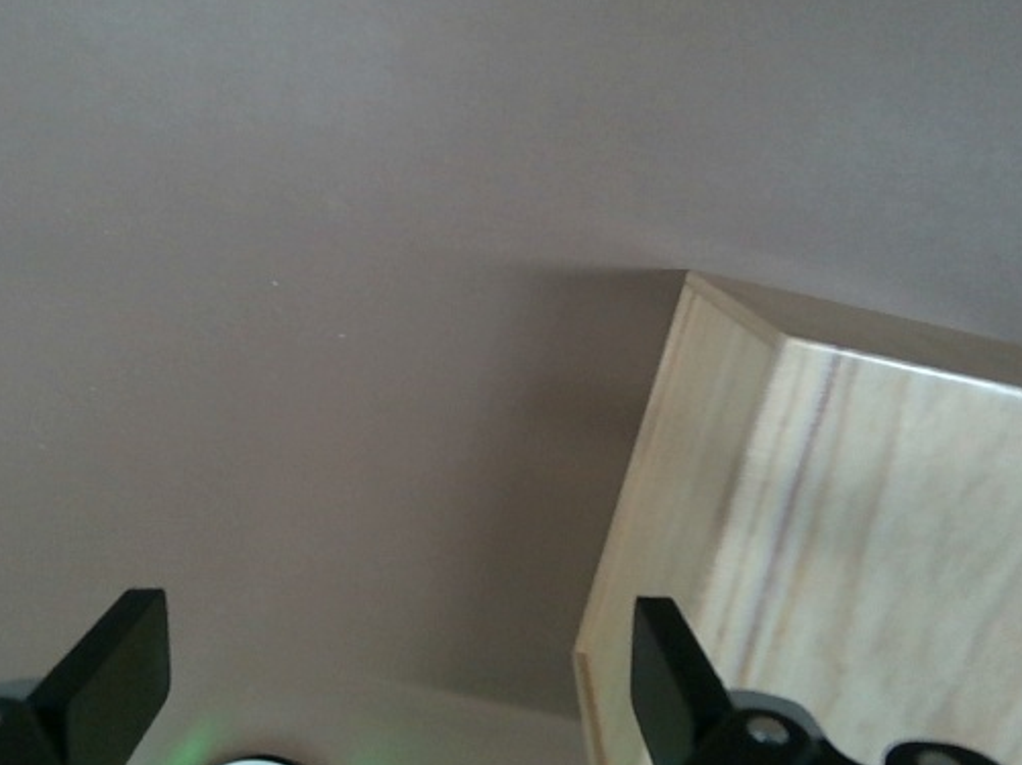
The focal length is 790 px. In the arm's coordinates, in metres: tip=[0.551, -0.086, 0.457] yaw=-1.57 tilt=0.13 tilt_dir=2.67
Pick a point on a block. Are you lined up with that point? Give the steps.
Block: at (859, 498)
Where the gripper would land: (472, 302)
Error right in the image ≈ 0.211 m
Error up in the image ≈ -0.075 m
Image right, in the arm's axes = (cos(yaw), sin(yaw)) = (cos(-1.57), sin(-1.57)) = (0.001, -1.000)
Image up, in the arm's axes = (-sin(yaw), cos(yaw)) = (1.000, 0.001)
Move = error right * image right + error up * image up = 0.211 * (0.001, -1.000) + (-0.075) * (1.000, 0.001) = (-0.075, -0.211) m
Target = tip + move = (0.551, -0.086) + (-0.075, -0.211) = (0.476, -0.297) m
Length of the move = sqrt((-0.075)^2 + (-0.211)^2) = 0.224 m
Lined up (within 0.02 m)? 0.224 >= 0.02, so no
